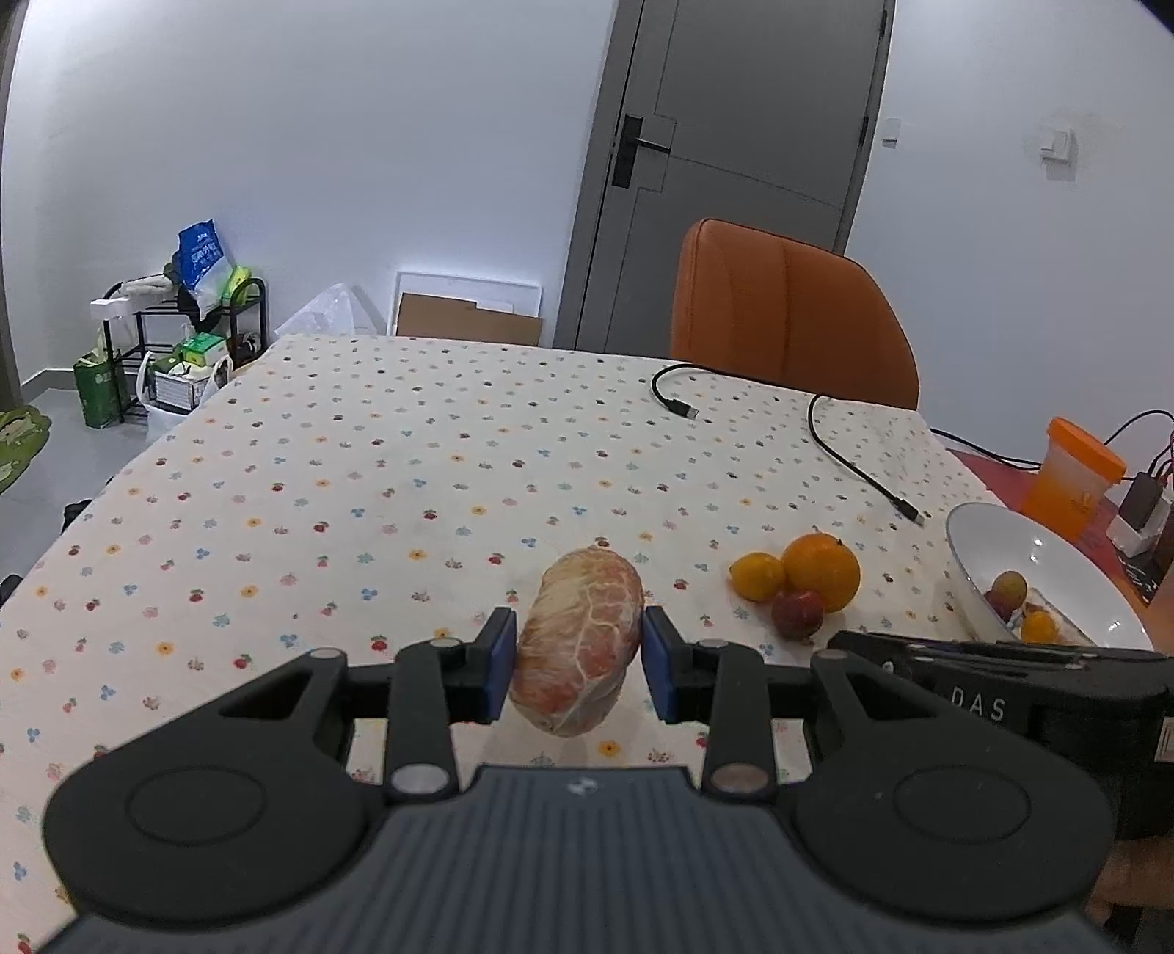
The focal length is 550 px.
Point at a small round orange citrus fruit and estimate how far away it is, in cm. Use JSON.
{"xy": [817, 564], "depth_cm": 24.6}
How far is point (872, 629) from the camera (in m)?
0.250
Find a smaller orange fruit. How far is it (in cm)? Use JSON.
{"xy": [756, 574], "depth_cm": 25.2}
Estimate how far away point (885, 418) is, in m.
0.534
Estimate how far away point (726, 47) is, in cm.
119.5
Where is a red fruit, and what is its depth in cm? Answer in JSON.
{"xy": [797, 614], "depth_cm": 23.0}
